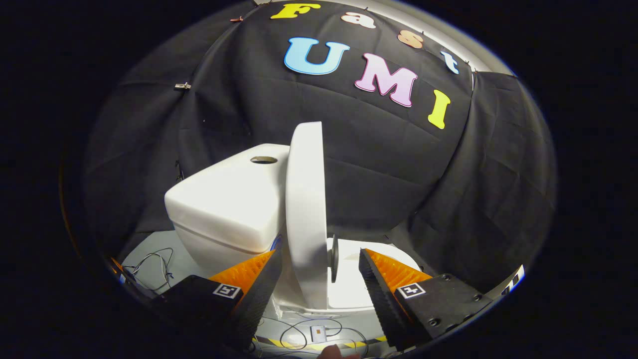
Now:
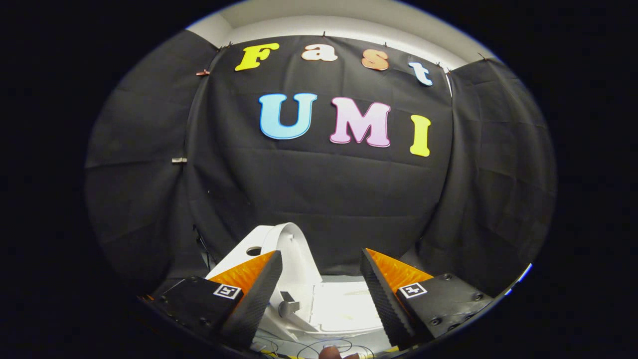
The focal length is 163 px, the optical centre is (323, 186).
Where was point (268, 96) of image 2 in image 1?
[300, 39]
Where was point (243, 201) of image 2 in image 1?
[241, 132]
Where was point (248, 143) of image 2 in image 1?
[266, 72]
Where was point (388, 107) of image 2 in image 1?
[415, 76]
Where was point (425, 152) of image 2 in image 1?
[441, 125]
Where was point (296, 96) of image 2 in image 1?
[328, 43]
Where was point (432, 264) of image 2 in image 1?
[424, 243]
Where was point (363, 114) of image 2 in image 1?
[391, 73]
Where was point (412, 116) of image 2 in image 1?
[435, 91]
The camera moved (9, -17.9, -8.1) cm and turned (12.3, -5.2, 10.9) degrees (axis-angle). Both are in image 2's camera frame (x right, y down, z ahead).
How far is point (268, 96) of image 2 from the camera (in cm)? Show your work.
Match in image 1: (300, 39)
Lens distortion: too large to triangulate
Depth by eye ≈ 81.7 cm
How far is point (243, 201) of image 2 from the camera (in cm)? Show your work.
Match in image 1: (241, 132)
Lens distortion: too large to triangulate
Depth by eye ≈ 91.1 cm
